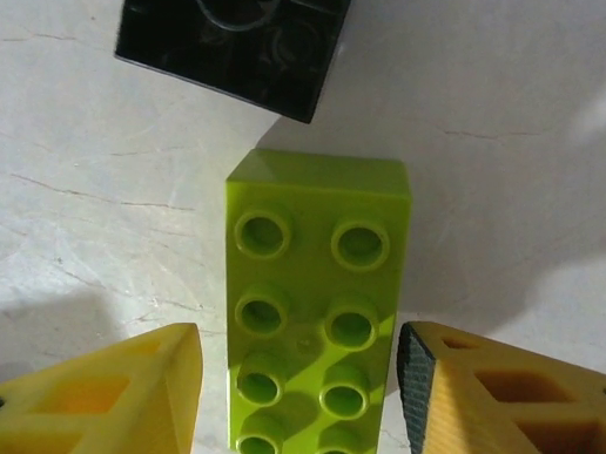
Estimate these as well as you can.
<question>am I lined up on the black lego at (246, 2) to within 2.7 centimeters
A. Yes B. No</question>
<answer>B. No</answer>
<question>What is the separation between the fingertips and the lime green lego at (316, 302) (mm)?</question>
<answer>17 millimeters</answer>
